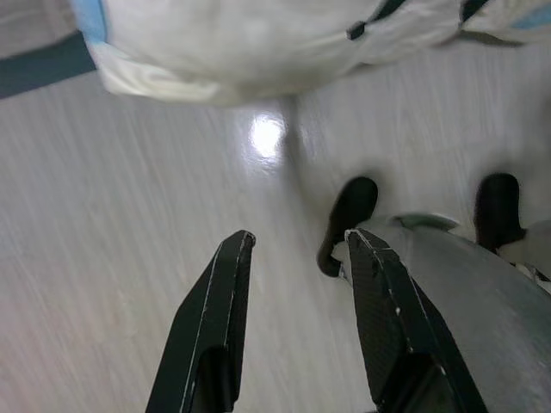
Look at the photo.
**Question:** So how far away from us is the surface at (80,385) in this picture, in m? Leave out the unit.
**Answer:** 0.701

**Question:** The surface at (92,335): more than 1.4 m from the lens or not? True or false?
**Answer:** False

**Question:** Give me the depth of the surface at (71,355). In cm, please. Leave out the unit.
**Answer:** 69.3

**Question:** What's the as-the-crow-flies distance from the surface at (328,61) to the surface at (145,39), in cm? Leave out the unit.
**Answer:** 14.8

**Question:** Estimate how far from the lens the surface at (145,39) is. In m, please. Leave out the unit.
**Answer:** 0.240

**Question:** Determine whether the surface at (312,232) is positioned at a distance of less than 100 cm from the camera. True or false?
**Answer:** True

